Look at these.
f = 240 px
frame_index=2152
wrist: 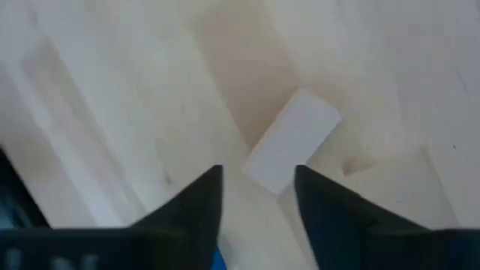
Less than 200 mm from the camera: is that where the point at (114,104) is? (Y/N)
Y

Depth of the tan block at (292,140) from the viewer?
148 mm

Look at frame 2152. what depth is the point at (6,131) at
197 mm

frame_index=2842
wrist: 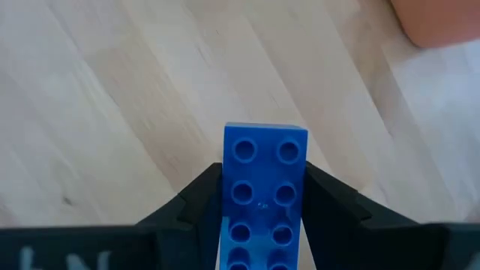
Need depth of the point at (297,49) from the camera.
242 mm

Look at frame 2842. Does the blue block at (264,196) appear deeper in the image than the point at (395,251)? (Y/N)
Y

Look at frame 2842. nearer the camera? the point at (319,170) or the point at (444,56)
the point at (319,170)

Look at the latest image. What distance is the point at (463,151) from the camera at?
318 mm

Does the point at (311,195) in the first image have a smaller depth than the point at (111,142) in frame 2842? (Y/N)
Y

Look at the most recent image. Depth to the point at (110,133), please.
188 mm

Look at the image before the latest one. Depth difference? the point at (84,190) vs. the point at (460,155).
58 mm

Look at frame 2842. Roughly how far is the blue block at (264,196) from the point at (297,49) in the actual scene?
192 mm

